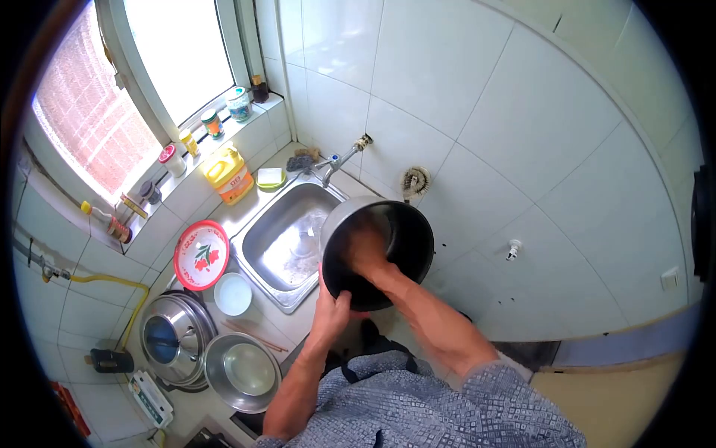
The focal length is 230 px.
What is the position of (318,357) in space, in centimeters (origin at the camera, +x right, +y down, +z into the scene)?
(-7.5, 23.3, 35.0)

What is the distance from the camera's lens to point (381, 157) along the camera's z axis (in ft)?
2.388

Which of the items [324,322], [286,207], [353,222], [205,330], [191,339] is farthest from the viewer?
[286,207]

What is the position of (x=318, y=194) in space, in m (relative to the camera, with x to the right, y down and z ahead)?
(-0.182, -0.130, 0.955)

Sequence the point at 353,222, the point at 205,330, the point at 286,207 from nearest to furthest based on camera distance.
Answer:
the point at 353,222, the point at 205,330, the point at 286,207

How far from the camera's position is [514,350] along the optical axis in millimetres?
1286

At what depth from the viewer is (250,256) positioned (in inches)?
30.40

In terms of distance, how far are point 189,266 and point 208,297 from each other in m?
0.144

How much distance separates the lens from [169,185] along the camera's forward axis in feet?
1.828

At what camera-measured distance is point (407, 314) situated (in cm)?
38.6

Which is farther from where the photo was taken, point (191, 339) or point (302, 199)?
point (302, 199)

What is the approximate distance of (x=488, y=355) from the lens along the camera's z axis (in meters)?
0.276

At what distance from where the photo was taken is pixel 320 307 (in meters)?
0.400

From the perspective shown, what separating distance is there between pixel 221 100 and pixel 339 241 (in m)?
0.659

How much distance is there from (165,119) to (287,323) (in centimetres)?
76.1

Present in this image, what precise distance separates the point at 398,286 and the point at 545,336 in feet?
3.336

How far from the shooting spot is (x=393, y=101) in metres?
0.960

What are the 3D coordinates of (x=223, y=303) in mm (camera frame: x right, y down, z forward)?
(-433, 246, 594)

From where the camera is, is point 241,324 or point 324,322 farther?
point 241,324

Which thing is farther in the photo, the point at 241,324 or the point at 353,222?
the point at 241,324

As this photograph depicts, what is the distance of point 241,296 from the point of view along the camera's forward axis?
0.626 m

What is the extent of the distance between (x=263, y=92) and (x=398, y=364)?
99.9 cm

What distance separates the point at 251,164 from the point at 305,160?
0.735 feet
